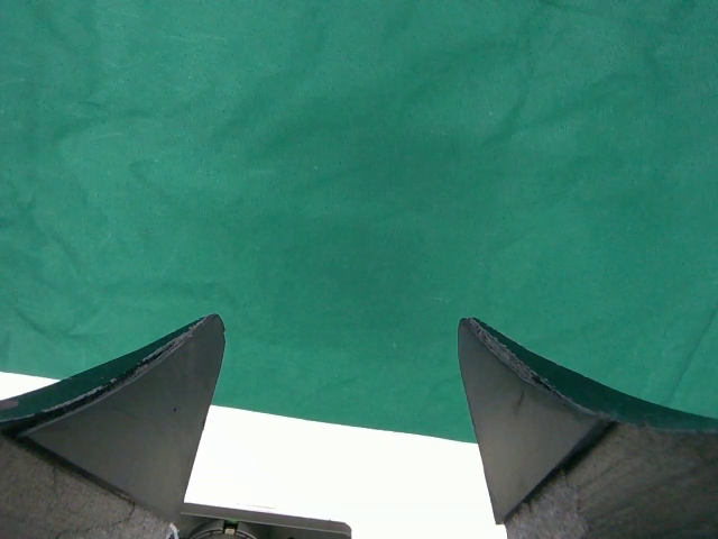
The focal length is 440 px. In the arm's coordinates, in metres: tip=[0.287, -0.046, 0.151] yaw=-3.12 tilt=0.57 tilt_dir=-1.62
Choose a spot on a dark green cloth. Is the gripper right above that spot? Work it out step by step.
Dark green cloth: at (342, 176)
Spot straight below the gripper: (342, 234)
Gap right in the image ≈ 0.001 m
Gap up in the image ≈ 0.036 m
Image right, in the arm's axes = (cos(yaw), sin(yaw)) = (cos(-3.12), sin(-3.12)) = (-1.000, -0.022)
Image up, in the arm's axes = (-sin(yaw), cos(yaw)) = (0.022, -1.000)
Move = gap right × image right + gap up × image up = 0.001 × (-1.000, -0.022) + 0.036 × (0.022, -1.000) = (0.000, -0.036) m
New position = tip + move = (0.287, -0.046) + (0.000, -0.036) = (0.287, -0.082) m
Distance to move = √(0.000² + (-0.036)²) = 0.036 m
Lined up (within 0.02 m)? 0.036 ≥ 0.02, so no
